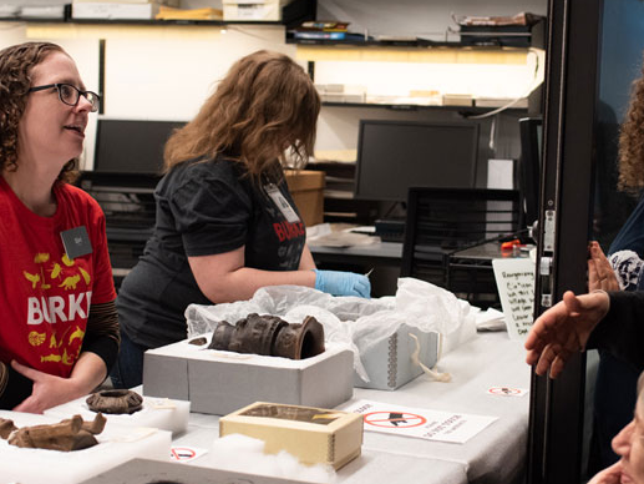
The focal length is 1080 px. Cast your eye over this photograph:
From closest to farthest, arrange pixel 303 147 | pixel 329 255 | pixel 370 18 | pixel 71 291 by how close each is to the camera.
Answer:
pixel 71 291
pixel 303 147
pixel 329 255
pixel 370 18

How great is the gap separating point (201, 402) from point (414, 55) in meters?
3.37

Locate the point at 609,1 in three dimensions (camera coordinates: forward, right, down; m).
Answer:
(1.75, 0.47, -0.40)

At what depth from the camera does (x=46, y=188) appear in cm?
202

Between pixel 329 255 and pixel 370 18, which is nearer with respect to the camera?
pixel 329 255

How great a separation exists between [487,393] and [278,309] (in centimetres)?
49

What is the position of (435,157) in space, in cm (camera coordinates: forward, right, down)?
(491, 52, -38)

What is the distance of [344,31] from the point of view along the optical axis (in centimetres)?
500

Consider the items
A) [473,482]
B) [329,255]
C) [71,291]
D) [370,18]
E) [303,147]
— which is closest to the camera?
[473,482]

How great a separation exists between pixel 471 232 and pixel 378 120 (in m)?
1.14

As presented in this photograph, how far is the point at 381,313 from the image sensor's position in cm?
224

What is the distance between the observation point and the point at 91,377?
6.65 feet

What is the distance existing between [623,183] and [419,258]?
201 centimetres

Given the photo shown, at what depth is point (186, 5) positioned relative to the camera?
551cm

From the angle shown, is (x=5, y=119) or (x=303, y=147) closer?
(x=5, y=119)

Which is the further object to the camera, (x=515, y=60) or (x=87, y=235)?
(x=515, y=60)

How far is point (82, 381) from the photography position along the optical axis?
1995mm

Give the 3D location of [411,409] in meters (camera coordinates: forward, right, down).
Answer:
(1.98, 0.17, 0.31)

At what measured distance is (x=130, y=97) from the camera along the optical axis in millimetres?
5688

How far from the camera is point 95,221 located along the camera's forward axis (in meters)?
2.17

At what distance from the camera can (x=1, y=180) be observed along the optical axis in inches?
76.7

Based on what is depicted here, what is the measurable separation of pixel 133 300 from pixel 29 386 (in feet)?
2.58

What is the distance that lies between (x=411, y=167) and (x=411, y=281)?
241cm
